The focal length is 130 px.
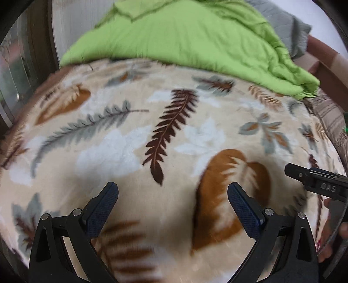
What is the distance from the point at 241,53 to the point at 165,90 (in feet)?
1.398

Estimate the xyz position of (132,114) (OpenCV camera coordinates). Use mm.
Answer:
(-69, -51, 216)

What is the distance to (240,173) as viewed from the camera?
0.175m

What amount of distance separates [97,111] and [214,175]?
23.1 cm

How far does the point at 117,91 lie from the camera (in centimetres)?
25.8

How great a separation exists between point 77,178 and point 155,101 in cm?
18.9

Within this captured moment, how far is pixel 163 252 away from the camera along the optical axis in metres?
0.104

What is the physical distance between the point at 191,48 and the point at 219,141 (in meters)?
0.362

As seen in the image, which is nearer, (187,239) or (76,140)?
(187,239)

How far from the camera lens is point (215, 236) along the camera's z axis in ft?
0.386

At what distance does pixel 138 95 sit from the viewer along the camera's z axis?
246mm

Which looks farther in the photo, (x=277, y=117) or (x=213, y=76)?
(x=213, y=76)

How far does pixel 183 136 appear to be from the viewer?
0.207 metres

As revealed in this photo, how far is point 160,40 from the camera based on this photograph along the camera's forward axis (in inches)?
13.96

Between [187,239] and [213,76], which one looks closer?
[187,239]

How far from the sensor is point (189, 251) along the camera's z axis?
106mm

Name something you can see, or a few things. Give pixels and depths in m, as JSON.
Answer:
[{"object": "leaf-print blanket", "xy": [134, 139], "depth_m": 0.187}]

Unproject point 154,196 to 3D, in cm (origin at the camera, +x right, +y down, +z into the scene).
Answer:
(-2.1, 5.8, 14.1)
